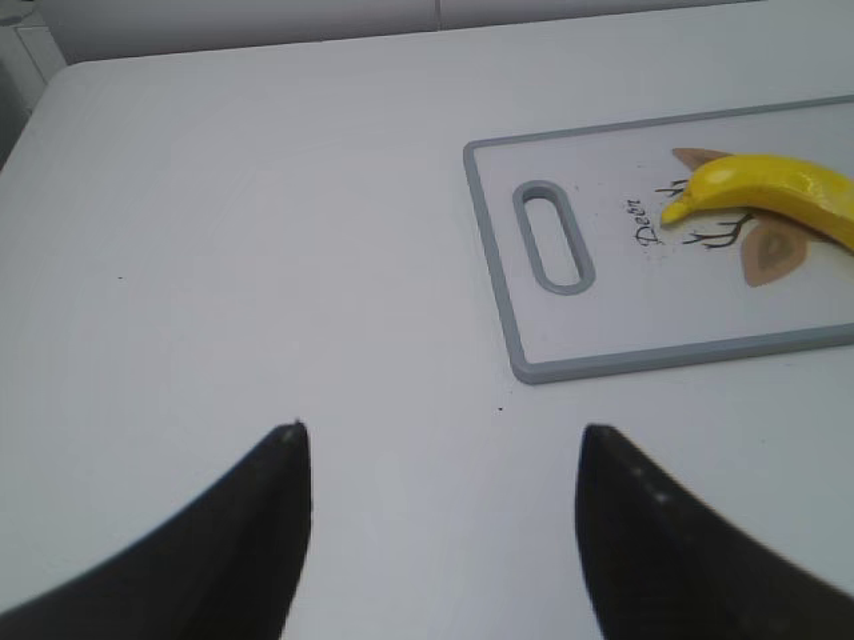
The gap from the gripper tips to the cutting board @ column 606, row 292 is around 13.0 in.
